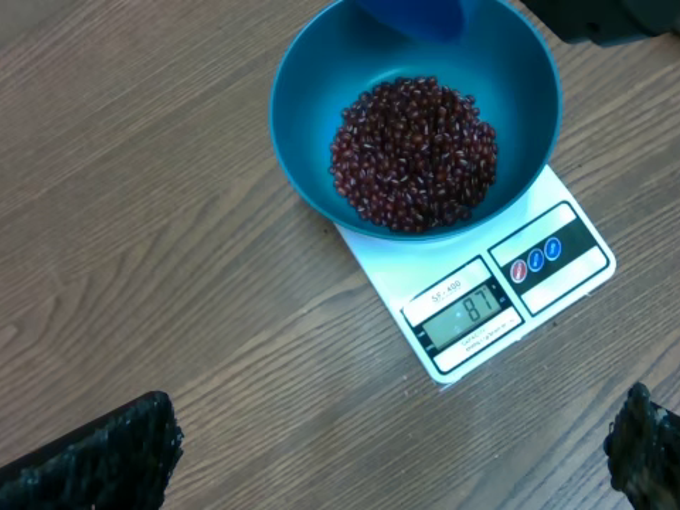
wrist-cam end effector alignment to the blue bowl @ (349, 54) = Left by 1.4 inches and up by 2.3 inches
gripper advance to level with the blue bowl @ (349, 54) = 10.5 inches
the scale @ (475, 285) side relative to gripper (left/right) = Right
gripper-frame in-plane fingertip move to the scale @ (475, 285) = Right by 2.0 inches and down by 3.4 inches
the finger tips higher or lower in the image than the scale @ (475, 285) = Lower
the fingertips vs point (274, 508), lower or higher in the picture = Higher
